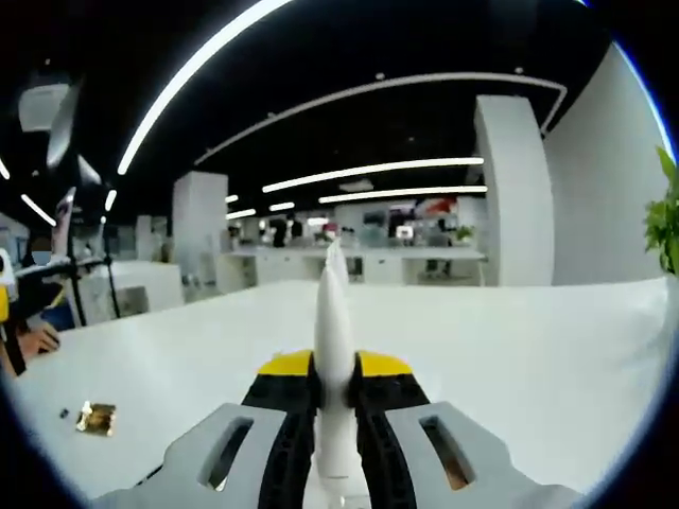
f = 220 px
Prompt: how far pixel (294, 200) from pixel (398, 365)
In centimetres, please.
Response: 515.9 centimetres.

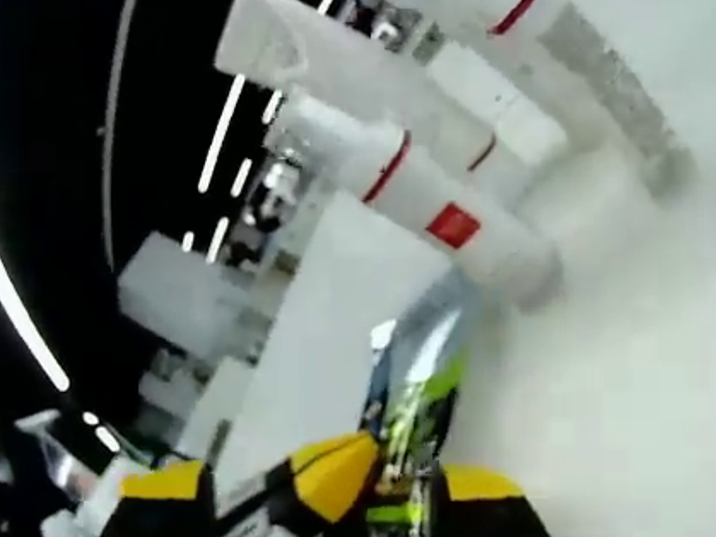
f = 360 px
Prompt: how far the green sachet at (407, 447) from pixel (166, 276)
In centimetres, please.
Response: 454.5 centimetres.

